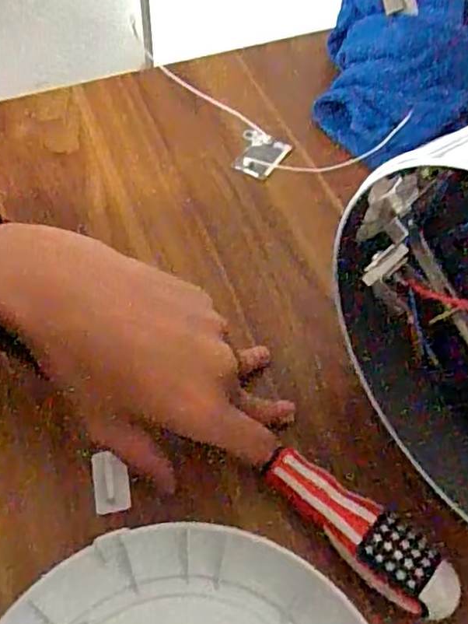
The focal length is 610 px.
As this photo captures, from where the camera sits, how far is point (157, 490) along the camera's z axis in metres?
0.357

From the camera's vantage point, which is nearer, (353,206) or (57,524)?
(353,206)

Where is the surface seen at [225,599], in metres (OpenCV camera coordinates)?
(-0.004, 0.150, 0.322)

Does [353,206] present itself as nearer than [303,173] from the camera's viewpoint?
Yes

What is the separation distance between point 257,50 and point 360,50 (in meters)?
0.118

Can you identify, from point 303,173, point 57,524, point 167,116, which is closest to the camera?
point 57,524

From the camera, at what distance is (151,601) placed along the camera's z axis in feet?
1.049

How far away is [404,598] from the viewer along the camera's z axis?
0.303 m

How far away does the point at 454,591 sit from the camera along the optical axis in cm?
30.7

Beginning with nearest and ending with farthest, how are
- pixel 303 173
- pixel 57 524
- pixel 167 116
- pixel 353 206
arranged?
1. pixel 353 206
2. pixel 57 524
3. pixel 303 173
4. pixel 167 116

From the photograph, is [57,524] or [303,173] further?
[303,173]

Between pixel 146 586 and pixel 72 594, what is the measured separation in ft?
0.124

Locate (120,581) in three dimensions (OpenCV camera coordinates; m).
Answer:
(-0.059, 0.141, 0.320)

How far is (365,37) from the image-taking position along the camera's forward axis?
1.689 ft

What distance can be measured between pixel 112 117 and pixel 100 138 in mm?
22

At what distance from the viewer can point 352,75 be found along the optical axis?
0.521 meters

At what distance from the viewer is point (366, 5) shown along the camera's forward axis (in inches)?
20.49

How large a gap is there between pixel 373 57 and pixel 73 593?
1.508 feet

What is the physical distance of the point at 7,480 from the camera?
356 millimetres

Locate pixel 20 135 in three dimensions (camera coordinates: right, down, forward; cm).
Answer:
(-19.8, -16.3, 55.4)

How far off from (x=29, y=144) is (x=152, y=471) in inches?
13.76

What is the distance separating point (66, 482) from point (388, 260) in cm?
22.5

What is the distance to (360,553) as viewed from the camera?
0.312 meters
